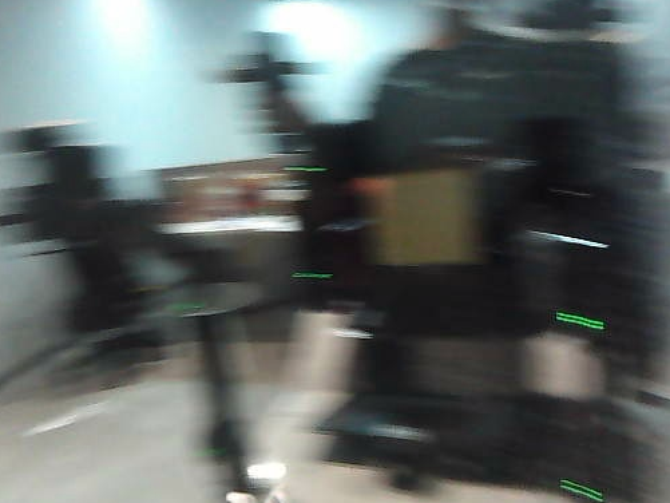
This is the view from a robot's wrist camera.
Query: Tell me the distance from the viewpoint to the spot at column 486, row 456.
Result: 1097 mm
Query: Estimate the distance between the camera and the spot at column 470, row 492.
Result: 1051 mm
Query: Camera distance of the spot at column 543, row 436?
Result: 1104 mm
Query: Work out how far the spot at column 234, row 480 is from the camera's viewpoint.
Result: 1107 mm
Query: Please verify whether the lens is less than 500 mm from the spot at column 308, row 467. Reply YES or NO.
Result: NO
